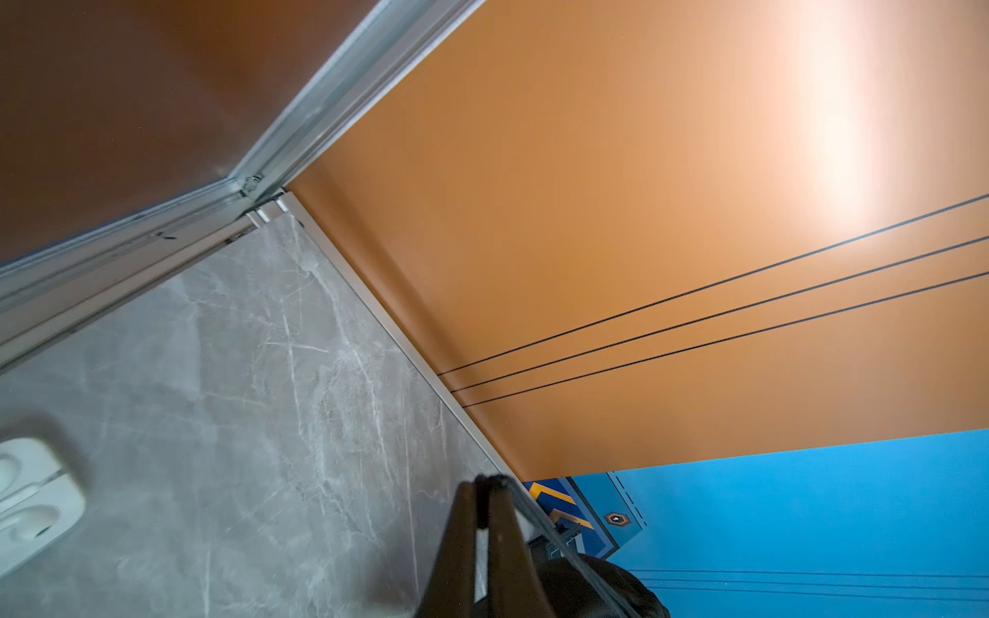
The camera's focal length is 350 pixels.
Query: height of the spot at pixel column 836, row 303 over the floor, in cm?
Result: It's 45.8 cm up.
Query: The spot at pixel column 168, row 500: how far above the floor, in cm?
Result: It's 0.0 cm up.
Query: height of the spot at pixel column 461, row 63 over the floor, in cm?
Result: It's 23.6 cm up.
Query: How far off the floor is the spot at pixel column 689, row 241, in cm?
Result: Its height is 35.7 cm.
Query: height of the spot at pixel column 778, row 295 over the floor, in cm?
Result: It's 41.5 cm up.
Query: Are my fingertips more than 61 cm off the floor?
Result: no
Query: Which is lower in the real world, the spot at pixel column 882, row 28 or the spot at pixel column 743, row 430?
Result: The spot at pixel column 743, row 430 is lower.
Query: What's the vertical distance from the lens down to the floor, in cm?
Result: The camera is at 33.6 cm.
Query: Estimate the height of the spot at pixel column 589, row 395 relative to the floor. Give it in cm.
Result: It's 18.2 cm up.
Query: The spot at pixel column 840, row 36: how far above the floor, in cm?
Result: Its height is 48.2 cm.
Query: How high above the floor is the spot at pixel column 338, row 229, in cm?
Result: It's 0.0 cm up.
